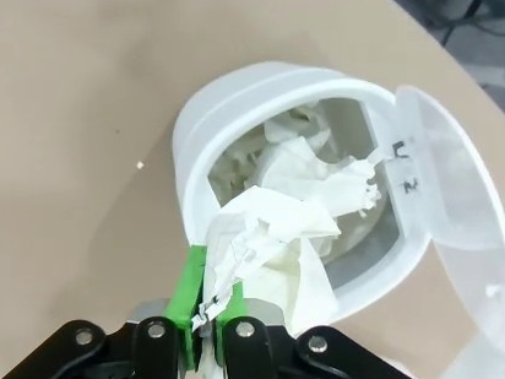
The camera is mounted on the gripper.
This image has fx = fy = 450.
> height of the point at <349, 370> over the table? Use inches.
10.3
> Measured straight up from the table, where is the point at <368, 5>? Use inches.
0.0
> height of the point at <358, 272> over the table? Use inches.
4.7
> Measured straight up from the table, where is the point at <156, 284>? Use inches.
0.0
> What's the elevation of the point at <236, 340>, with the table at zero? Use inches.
9.7
